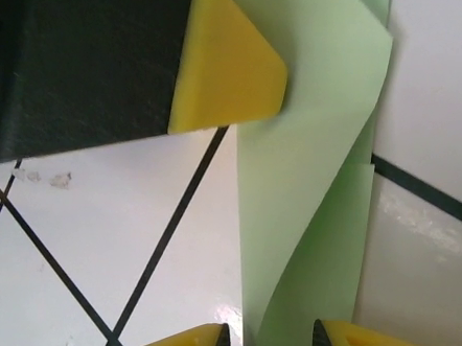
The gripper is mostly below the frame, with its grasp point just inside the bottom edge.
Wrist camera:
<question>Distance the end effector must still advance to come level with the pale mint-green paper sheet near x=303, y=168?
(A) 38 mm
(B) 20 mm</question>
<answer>A</answer>
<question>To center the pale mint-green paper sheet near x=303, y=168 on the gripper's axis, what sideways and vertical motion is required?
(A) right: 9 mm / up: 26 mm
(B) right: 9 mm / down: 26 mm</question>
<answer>A</answer>
